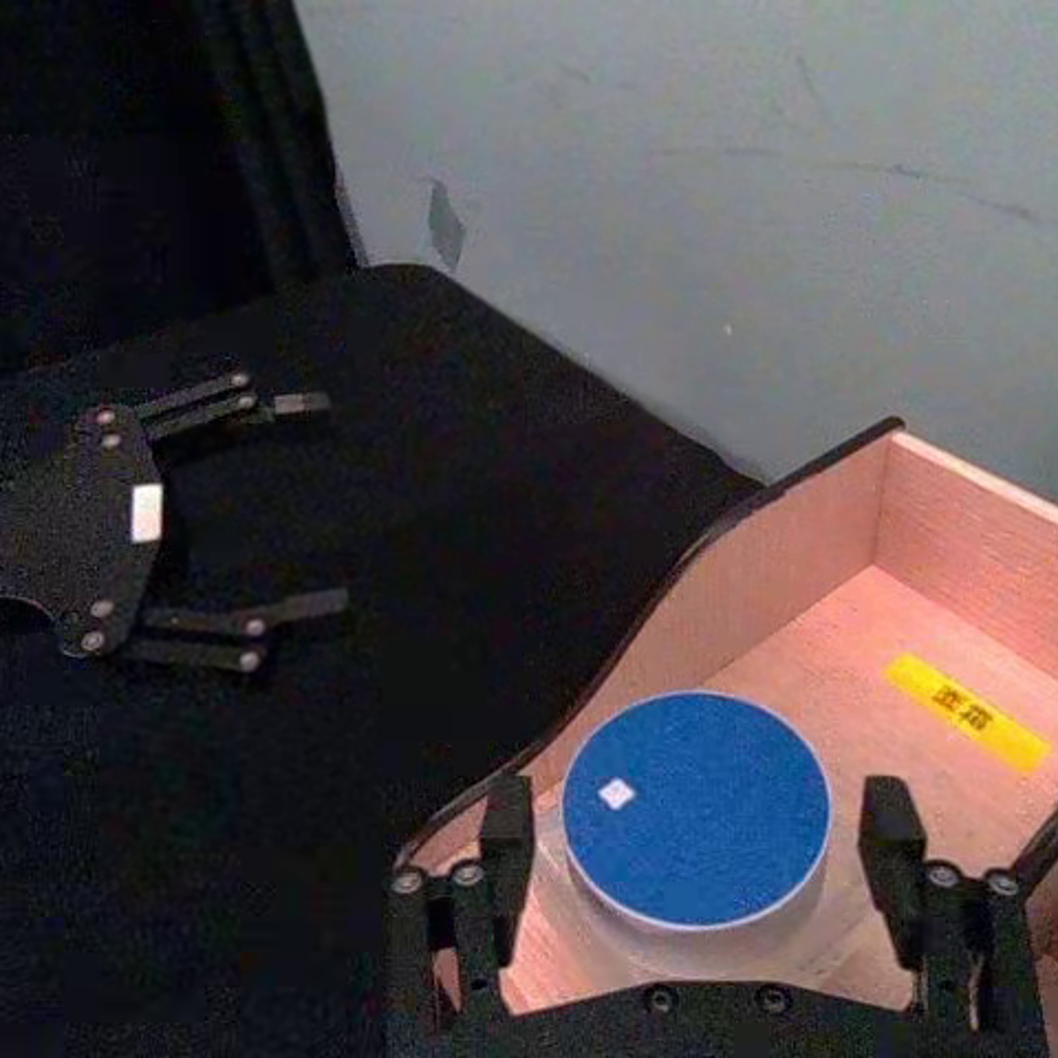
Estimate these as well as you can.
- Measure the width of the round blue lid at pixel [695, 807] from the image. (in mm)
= 46
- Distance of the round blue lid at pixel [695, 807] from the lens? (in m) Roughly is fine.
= 0.15
